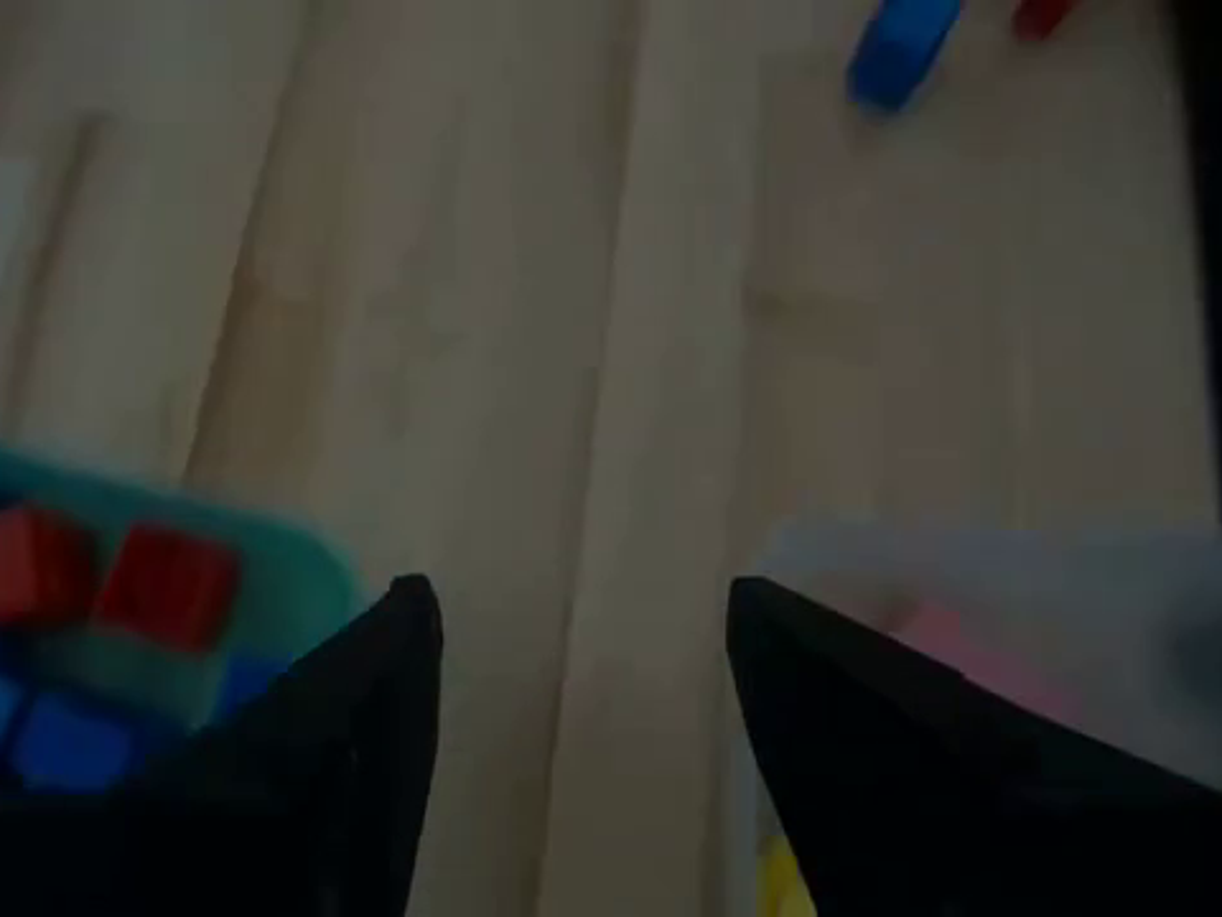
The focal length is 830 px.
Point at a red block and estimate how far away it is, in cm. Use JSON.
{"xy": [174, 574], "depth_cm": 25.1}
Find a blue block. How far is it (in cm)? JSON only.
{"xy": [905, 36], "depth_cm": 27.6}
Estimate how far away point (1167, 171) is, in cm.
29.0
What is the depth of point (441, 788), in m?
0.249
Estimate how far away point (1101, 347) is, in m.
0.274
